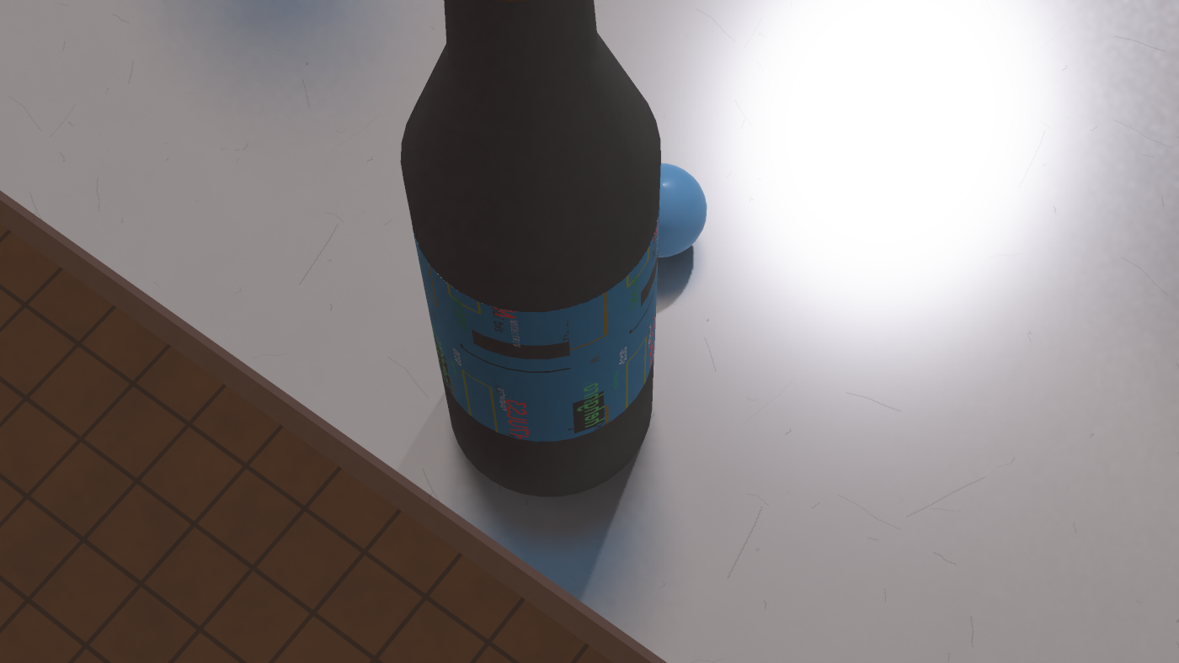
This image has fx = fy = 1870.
I'm trying to figure out if pixel <335, 142> or pixel <506, 205> is closer to the camera. Which?
(A) pixel <335, 142>
(B) pixel <506, 205>
=> (B)
i need the depth for pixel <764, 75>
(A) 23.9 in
(B) 14.3 in
(C) 39.7 in
(D) 8.6 in
=> (A)
whether pixel <562, 317> is farther from the viewer than pixel <363, 124>
(A) No
(B) Yes
=> (A)
Estimate the true distance between pixel <194, 312> and pixel <335, 142>.
(A) 1.7 in
(B) 2.8 in
=> (B)
Please report the distance between the lens and pixel <194, 312>.
(A) 42.8 in
(B) 156.0 in
(C) 22.4 in
(D) 81.7 in
=> (C)
Pixel <506, 205> from pixel <363, 124>, distance?
(A) 1.7 in
(B) 0.8 in
(C) 3.7 in
(D) 8.1 in
=> (D)
